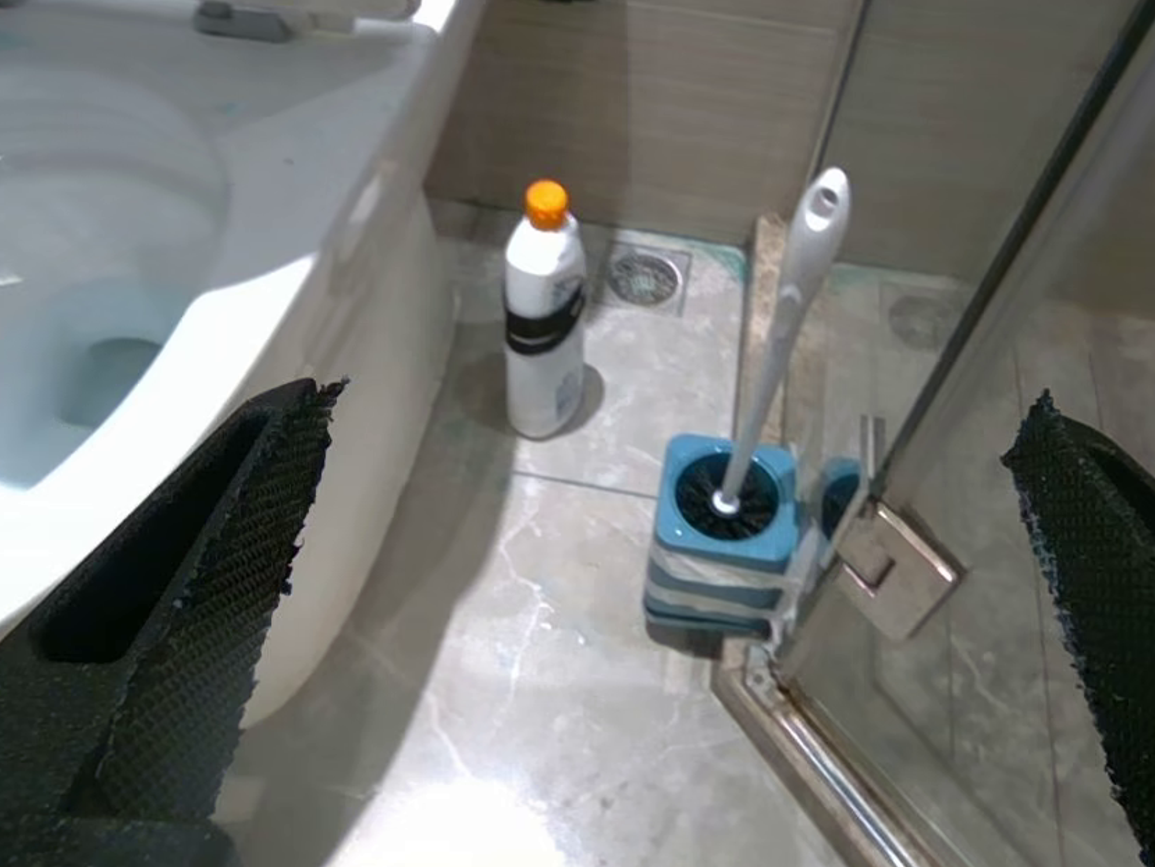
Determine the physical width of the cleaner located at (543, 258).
About 2.7 inches.
